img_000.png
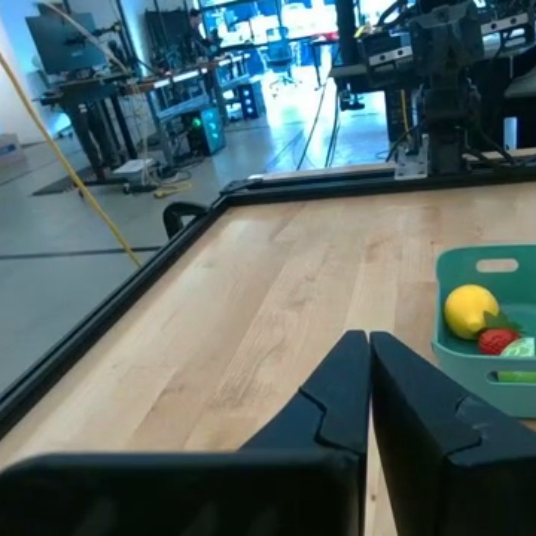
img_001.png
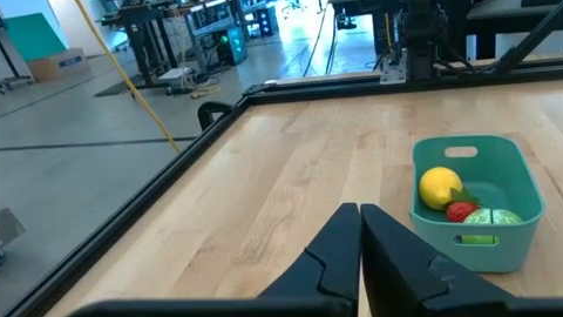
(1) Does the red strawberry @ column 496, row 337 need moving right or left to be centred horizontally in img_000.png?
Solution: Left
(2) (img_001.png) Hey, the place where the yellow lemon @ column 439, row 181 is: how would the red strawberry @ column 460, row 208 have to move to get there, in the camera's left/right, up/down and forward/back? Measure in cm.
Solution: Left: 1.2 cm / up: 2.3 cm / forward: 2.6 cm
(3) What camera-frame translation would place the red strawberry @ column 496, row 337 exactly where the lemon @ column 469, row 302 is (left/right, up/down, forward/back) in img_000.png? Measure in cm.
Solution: Left: 1.2 cm / up: 2.3 cm / forward: 2.6 cm
